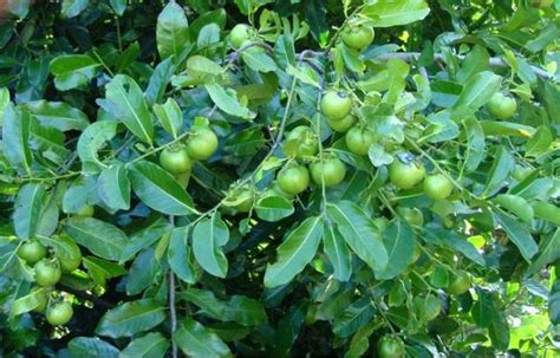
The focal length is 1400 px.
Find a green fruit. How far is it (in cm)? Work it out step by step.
Location: (329, 171)
Endpoints: (311, 173), (345, 170)
Size in the image = sqrt((345 - 311)**2 + (173 - 170)**2) = 34 px
True size ~ 6.1 cm
Distance from the camera = focal length * true size / size in the image = 1400 * 6.1 / 34 = 251.2 cm
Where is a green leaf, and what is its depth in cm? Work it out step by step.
Location: (294, 252)
Endpoints: (268, 286), (320, 217)
Size in the image = sqrt((320 - 268)**2 + (286 - 217)**2) = 86 px
True size ~ 15.4 cm
Distance from the camera = focal length * true size / size in the image = 1400 * 15.4 / 86 = 250.7 cm
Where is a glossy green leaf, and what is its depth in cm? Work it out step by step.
Location: (131, 318)
Endpoints: (96, 329), (164, 308)
Size in the image = sqrt((164 - 96)**2 + (329 - 308)**2) = 71 px
True size ~ 14.5 cm
Distance from the camera = focal length * true size / size in the image = 1400 * 14.5 / 71 = 285.9 cm
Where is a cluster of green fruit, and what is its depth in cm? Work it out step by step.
Location: (49, 280)
Endpoints: (37, 240), (60, 324)
Size in the image = sqrt((60 - 37)**2 + (324 - 240)**2) = 87 px
True size ~ 16.5 cm
Distance from the camera = focal length * true size / size in the image = 1400 * 16.5 / 87 = 265.5 cm
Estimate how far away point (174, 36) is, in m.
2.81
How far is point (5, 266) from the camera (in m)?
2.68
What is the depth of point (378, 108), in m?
2.40
